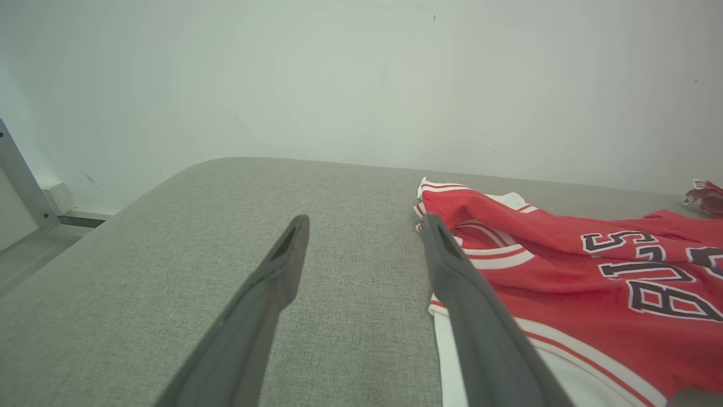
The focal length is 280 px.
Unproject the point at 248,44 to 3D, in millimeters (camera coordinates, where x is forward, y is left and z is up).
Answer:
(553, 232, 348)

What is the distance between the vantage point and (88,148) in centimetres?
68.1

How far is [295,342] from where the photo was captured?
199 millimetres

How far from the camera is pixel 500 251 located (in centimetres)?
24.8

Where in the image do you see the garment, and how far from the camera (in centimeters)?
(564, 265), 23.2 centimeters

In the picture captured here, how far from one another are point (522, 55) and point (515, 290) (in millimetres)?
522

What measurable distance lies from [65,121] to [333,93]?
690 mm

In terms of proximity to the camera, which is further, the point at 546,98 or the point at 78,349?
the point at 546,98

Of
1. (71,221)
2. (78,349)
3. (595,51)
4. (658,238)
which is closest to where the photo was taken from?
(78,349)

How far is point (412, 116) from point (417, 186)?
10.45 inches

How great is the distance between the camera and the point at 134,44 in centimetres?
56.2

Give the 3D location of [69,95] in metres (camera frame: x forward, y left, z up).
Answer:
(0.620, 0.704, 0.286)

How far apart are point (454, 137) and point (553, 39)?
253mm

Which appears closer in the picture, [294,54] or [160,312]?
[160,312]

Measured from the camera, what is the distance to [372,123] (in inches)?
24.09

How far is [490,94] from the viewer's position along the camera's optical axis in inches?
22.44

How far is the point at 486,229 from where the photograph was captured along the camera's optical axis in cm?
27.2

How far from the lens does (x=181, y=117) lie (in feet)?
2.07
